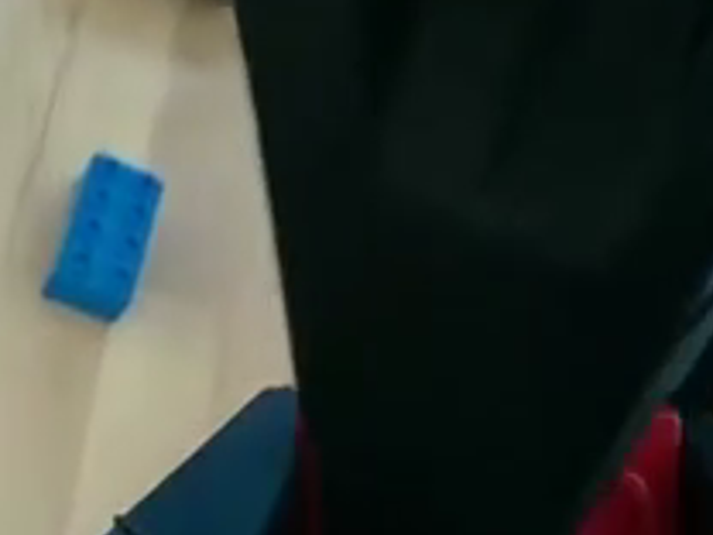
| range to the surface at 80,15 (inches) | 20.8 |
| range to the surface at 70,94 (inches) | 19.8 |
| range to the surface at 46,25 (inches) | 20.3 |
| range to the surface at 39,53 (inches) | 19.8 |
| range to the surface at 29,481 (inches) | 15.8 |
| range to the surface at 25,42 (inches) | 19.8 |
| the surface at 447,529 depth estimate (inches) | 3.0 |
